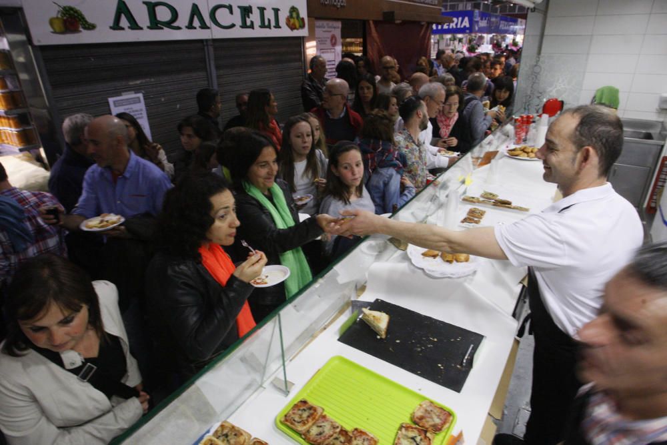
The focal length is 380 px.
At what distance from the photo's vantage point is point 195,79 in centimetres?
591

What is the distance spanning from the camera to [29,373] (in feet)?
5.17

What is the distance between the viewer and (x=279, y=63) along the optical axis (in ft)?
24.0

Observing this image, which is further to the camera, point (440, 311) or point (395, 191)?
point (395, 191)

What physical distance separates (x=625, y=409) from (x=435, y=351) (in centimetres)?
85

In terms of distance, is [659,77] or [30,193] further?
[659,77]

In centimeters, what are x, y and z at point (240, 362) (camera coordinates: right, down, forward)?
(-36, 55, 150)

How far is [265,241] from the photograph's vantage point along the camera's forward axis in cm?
259

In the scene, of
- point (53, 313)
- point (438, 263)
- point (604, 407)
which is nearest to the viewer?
point (604, 407)

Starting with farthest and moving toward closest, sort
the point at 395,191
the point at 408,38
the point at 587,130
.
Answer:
1. the point at 408,38
2. the point at 395,191
3. the point at 587,130

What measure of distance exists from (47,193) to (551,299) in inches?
143

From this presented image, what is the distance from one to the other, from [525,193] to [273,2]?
17.8 ft

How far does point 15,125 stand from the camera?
4.37 m

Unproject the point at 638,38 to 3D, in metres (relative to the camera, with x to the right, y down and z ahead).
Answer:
(4.98, -3.00, 6.22)

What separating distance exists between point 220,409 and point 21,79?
464 cm

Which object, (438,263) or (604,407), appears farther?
(438,263)

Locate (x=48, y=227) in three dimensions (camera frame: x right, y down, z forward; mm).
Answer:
(-2219, 42, 2967)

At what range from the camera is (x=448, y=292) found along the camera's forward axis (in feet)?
7.06

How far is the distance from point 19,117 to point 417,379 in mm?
5179

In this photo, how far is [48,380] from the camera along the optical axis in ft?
5.30

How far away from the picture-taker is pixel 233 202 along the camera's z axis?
6.78ft

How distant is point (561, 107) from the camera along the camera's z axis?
6746 millimetres

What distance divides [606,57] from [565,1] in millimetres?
1206
